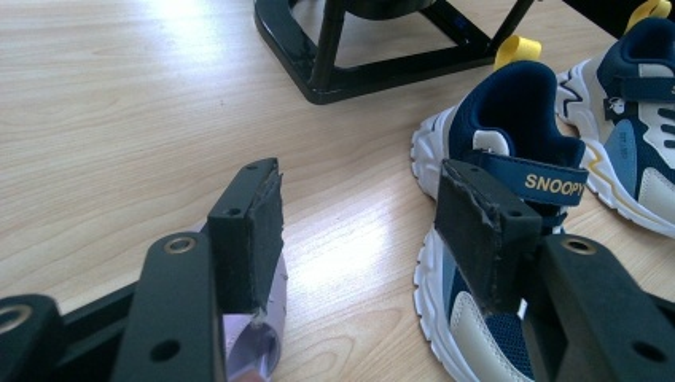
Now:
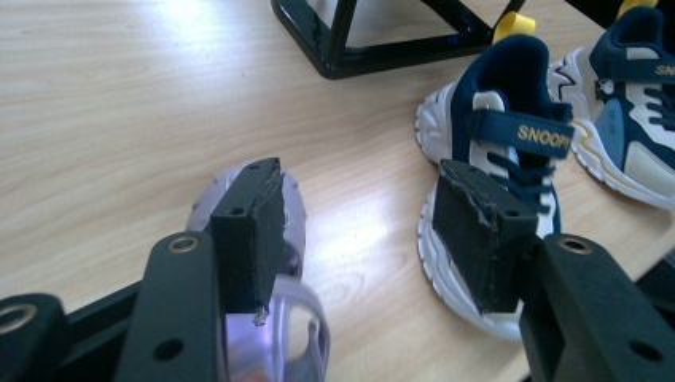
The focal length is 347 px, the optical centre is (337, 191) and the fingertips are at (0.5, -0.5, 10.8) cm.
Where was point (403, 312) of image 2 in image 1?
[398, 380]
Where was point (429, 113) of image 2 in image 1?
[425, 142]
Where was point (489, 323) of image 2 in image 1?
out of view
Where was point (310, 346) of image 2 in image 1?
out of view
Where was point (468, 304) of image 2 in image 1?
[469, 373]
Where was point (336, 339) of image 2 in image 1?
out of view
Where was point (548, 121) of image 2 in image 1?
[559, 168]
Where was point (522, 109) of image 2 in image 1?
[529, 154]
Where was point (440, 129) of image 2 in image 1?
[437, 162]
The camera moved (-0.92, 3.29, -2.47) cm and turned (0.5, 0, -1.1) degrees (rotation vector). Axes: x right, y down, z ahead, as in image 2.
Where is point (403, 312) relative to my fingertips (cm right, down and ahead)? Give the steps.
Match in image 1: (398, 380)
Lens distortion: small
Corrected for the turn = (398, 380) rotated by (-0.5, 0, 1.1) degrees = (395, 385)
Shift in y = 385 - 312 = 73 px
Pixels from centre = 385 - 191 = 194 px
Depth = (focal length * move down - pixels from centre * move ahead) / shift = (347 * 3.29 - 194 * (-2.47)) / 73 = (1141.63 - (-479.18)) / 73 = 1620.81 / 73 = 22.2 cm
Right of the camera = (x - centre x) * depth / focal length = (403 - 337) * 22.2 / 347 = 4.2 cm
Down from the camera = (y - centre y) * depth / focal length = (312 - 191) * 22.2 / 347 = 7.7 cm
Offset = (right, down, depth) - fingertips = (4.2, 7.7, 22.2) - (0.5, -0.5, 10.8) = (3.7, 8.2, 11.4) cm
If I closed now, would that point be between the fingertips? no
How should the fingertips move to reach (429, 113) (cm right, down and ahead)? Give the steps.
Match in image 1: (425, 142)
Lens distortion: small
Corrected for the turn = (425, 142) rotated by (-0.5, 0, 1.1) degrees = (426, 147)
Shift in y = 147 - 113 = 34 px
Pixels from centre = 147 - 191 = -44 px
Depth = (focal length * move down - pixels from centre * move ahead) / shift = (347 * 3.29 - (-44) * (-2.47)) / 34 = (1141.63 - 108.68) / 34 = 1032.95 / 34 = 30.4 cm
Right of the camera = (x - centre x) * depth / focal length = (429 - 337) * 30.4 / 347 = 8.1 cm
Down from the camera = (y - centre y) * depth / focal length = (113 - 191) * 30.4 / 347 = -6.8 cm
Offset = (right, down, depth) - fingertips = (8.1, -6.8, 30.4) - (0.5, -0.5, 10.8) = (7.6, -6.3, 19.6) cm
If I closed now, would that point be between the fingertips? no
